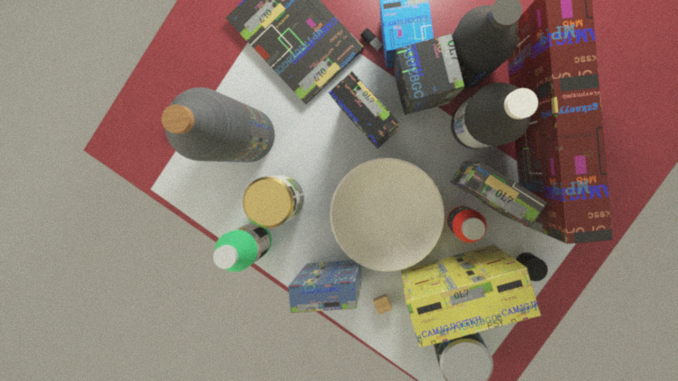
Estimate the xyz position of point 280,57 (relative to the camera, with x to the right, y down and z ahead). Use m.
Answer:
(-0.092, -0.209, 0.868)

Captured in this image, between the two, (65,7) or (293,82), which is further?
(65,7)

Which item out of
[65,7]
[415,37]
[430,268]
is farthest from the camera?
[65,7]

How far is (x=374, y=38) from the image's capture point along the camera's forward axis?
859 mm

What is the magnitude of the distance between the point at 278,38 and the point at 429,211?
35.7cm

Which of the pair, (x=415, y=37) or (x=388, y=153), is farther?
(x=388, y=153)

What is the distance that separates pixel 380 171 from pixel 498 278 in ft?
0.88

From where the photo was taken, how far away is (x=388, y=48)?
0.74 meters

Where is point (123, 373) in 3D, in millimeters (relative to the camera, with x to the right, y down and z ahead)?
(-735, 624, 1897)

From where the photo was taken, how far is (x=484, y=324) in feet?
2.21

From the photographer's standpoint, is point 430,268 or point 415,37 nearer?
point 415,37

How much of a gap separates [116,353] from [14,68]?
102.8 cm

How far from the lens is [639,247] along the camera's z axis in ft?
5.69

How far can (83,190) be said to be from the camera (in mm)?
1880

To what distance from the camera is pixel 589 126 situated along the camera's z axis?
64.3 centimetres

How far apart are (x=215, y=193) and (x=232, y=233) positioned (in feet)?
0.48

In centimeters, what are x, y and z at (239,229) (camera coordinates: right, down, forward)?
(-14.5, 5.7, 80.8)

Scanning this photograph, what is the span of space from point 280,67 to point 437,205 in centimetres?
32.5

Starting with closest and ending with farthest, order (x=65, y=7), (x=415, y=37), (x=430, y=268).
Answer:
(x=415, y=37) → (x=430, y=268) → (x=65, y=7)

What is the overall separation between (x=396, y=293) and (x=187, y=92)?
0.45 metres

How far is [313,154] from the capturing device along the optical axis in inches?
34.99

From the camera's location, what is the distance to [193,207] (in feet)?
2.98

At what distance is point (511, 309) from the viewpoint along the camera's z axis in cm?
67.0
